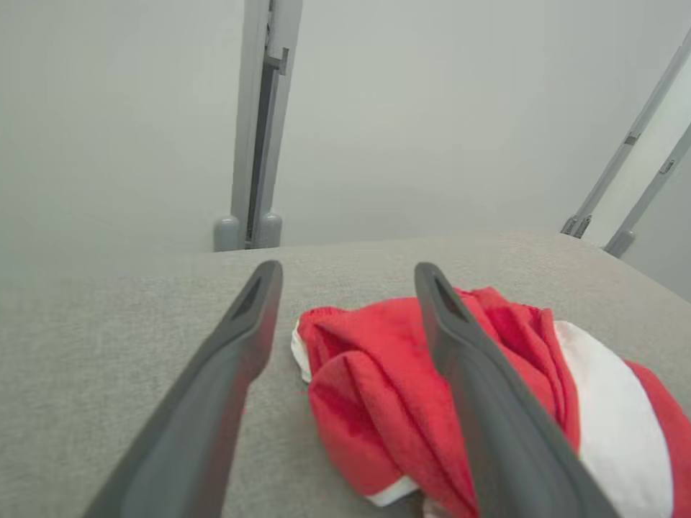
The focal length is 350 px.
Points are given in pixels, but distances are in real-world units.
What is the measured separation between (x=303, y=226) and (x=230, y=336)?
0.60m

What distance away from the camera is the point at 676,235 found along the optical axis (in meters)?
0.90

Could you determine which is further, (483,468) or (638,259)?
(638,259)

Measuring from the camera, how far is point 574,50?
0.68 metres

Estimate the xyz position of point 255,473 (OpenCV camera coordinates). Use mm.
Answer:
(-41, 98, 163)

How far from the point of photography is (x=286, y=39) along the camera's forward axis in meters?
0.47

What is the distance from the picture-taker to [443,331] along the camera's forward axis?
79 millimetres

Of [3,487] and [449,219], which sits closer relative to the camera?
[3,487]

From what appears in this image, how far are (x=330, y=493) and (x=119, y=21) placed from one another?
1.608 feet

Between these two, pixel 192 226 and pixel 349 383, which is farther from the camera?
pixel 192 226

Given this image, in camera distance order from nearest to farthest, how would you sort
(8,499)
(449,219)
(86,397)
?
(8,499) → (86,397) → (449,219)

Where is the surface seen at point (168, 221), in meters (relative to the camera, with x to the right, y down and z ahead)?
(-0.268, -0.057, 0.538)

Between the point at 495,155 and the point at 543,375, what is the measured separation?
28.09 inches

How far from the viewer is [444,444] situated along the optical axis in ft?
0.43

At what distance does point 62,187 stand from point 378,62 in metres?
0.47

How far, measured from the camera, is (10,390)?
0.563ft

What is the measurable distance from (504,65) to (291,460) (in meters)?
0.73

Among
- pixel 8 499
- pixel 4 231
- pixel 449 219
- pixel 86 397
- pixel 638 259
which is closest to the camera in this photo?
pixel 8 499

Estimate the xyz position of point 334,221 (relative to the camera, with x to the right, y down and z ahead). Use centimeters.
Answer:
(-2.2, -7.3, 69.4)

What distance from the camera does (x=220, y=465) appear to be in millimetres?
65

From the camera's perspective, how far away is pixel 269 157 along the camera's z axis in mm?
562

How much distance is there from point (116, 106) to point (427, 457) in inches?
19.56

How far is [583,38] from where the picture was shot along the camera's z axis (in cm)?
67.1
